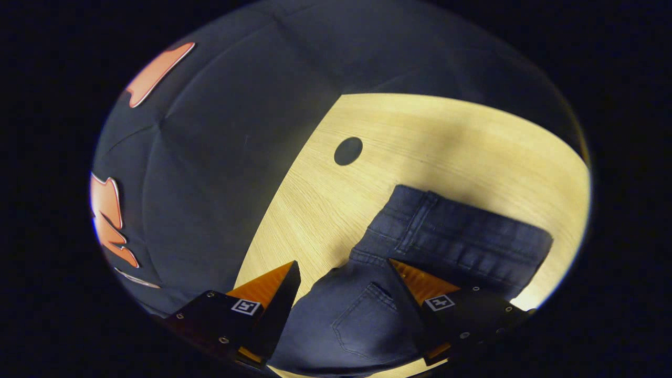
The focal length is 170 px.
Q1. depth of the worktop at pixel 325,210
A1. Around 26.6 cm

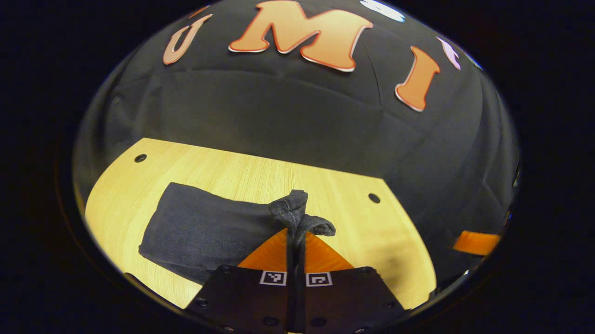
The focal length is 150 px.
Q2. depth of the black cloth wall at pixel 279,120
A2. Around 37.2 cm

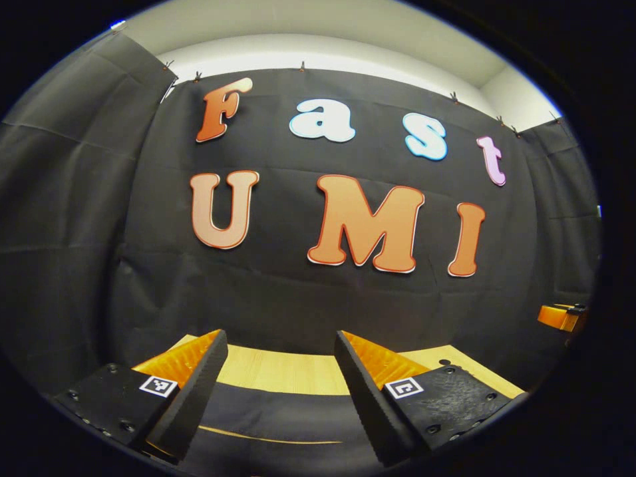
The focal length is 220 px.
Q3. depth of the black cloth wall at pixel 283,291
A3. Around 73.2 cm

